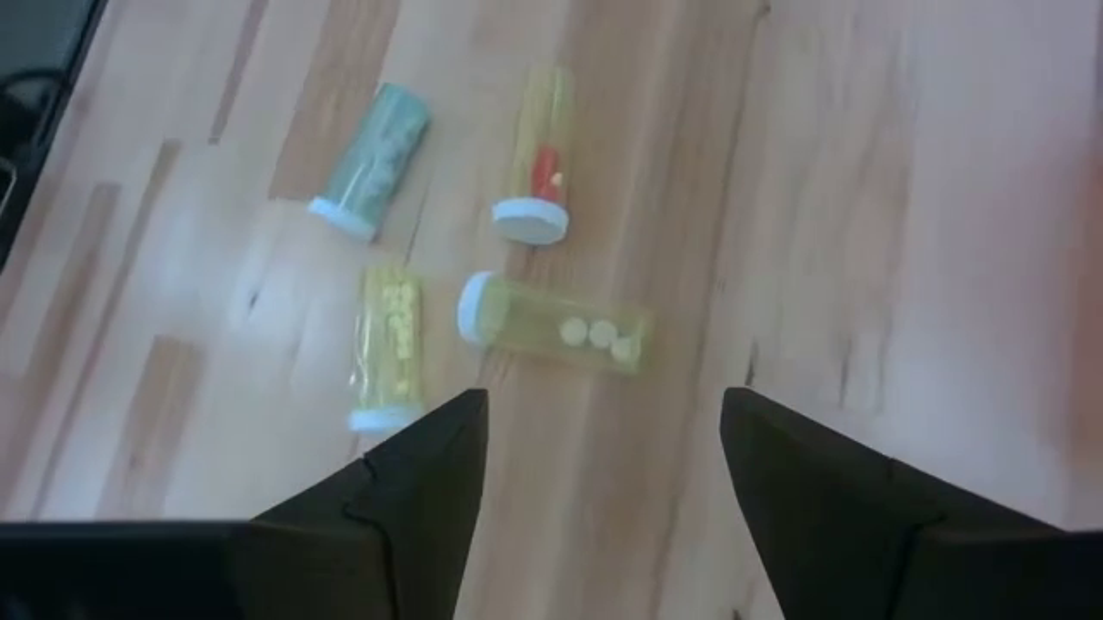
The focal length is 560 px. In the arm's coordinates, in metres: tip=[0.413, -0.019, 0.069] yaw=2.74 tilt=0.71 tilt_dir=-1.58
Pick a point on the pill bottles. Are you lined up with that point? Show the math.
Pill bottles: at (552, 322)
Spot straight below the gripper: (662, 435)
Gap right in the image ≈ -0.036 m
Gap up in the image ≈ 0.039 m
Image right, in the arm's axes = (cos(yaw), sin(yaw)) = (cos(2.74), sin(2.74)) = (-0.920, 0.391)
Image up, in the arm's axes = (-sin(yaw), cos(yaw)) = (-0.391, -0.920)
Move = gap right × image right + gap up × image up = -0.036 × (-0.920, 0.391) + 0.039 × (-0.391, -0.920) = (0.018, -0.050) m
Goal = tip + move = (0.413, -0.019) + (0.018, -0.050) = (0.431, -0.069) m
Length of the move = √(0.018² + (-0.050)²) = 0.053 m
Lined up (within 0.02 m)? 0.053 ≥ 0.02, so no
